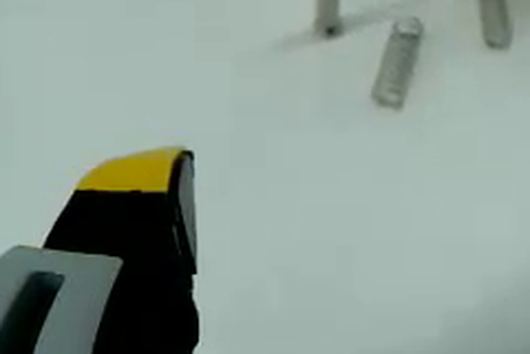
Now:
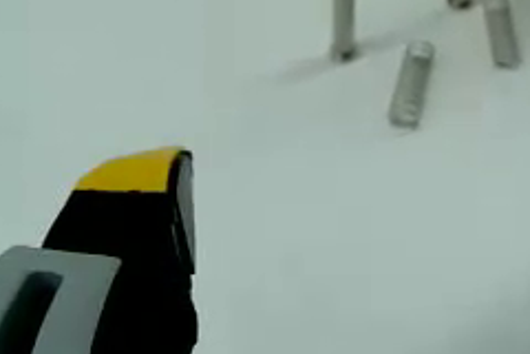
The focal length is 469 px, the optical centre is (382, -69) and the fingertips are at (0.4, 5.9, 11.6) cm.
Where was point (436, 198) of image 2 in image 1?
[422, 182]
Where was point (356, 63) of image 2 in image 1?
[341, 38]
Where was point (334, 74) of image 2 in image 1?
[319, 49]
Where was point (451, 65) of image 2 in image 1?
[440, 44]
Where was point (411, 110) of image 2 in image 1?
[396, 89]
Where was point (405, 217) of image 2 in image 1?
[389, 202]
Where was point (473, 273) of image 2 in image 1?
[462, 263]
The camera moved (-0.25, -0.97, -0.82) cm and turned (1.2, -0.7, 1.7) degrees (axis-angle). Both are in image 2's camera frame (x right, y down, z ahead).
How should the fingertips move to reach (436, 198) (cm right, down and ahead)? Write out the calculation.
In image 1: (422, 182)
Lens distortion: too large to triangulate
Estimated depth ≈ 18.8 cm
Right of the camera ≈ 2.4 cm
Down from the camera ≈ 12.1 cm
From the fingertips = (right, down, depth) − fingertips = (2.4, 12.1, 18.8) − (0.4, 5.9, 11.6) = (2.0, 6.2, 7.2) cm
Between the fingers? no
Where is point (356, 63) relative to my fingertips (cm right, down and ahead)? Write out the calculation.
In image 1: (341, 38)
Lens distortion: small
With the camera's turn undone = (341, 38) rotated by (-1.2, 0.7, -1.7) degrees = (350, 49)
Parallax in y = 49 − 63 = -14 px
Pixels from centre = 49 − (-69) = 118 px
Depth = (focal length × move down − pixels from centre × move ahead) / parallax = (469 × (-0.97) − 118 × (-0.82)) / (-14) = (-454.93 − (-96.76)) / (-14) = -358.17 / (-14) = 25.6 cm
Right of the camera ≈ -1.5 cm
Down from the camera ≈ 7.4 cm
From the fingertips = (right, down, depth) − fingertips = (-1.5, 7.4, 25.6) − (0.4, 5.9, 11.6) = (-1.9, 1.5, 14.0) cm
Between the fingers? no
